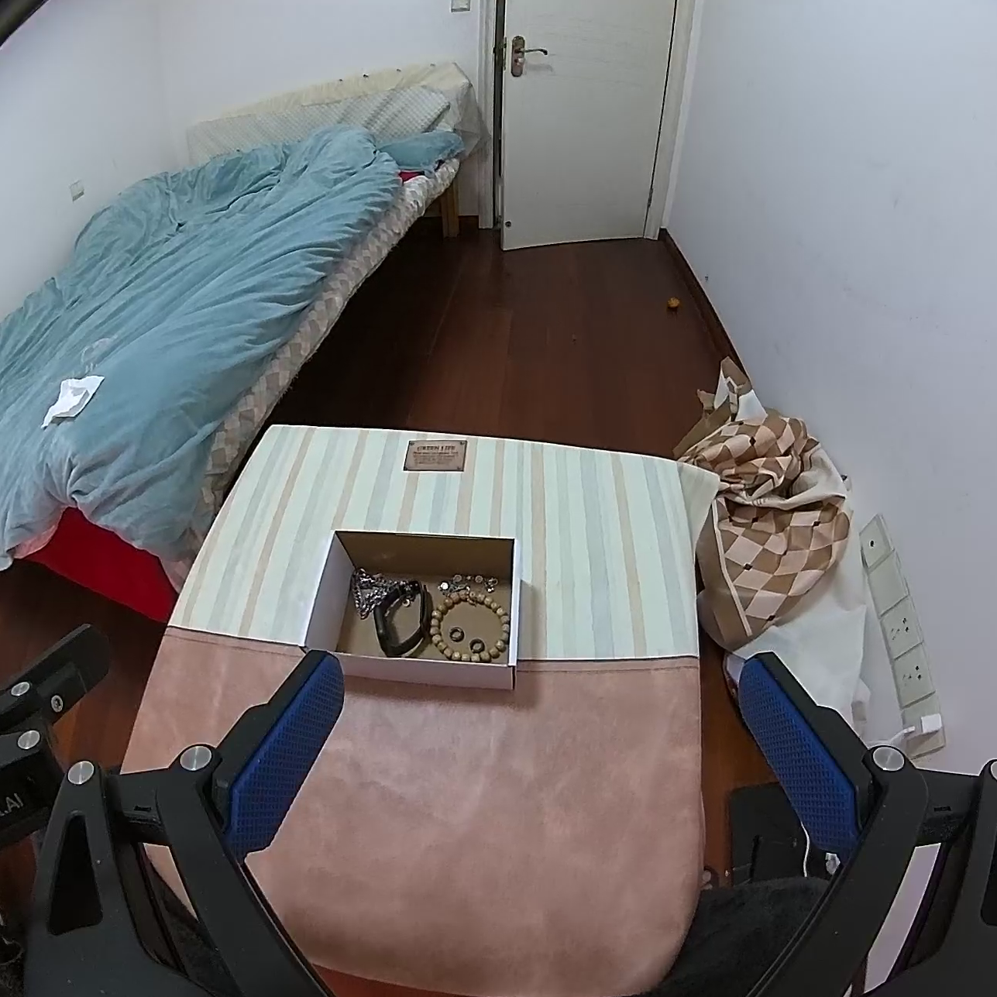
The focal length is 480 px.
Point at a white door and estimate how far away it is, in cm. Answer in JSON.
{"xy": [583, 108], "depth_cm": 158.6}
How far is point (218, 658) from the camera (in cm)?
40.1
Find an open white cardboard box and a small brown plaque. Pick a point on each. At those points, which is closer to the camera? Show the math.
Open white cardboard box: pixel (319, 589), depth ≈ 38.6 cm
Small brown plaque: pixel (434, 455), depth ≈ 57.4 cm
Depths: 38.6 < 57.4
Answer: open white cardboard box
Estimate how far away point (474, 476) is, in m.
0.559
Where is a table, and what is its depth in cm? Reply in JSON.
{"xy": [606, 526], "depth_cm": 52.5}
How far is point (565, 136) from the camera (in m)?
1.715
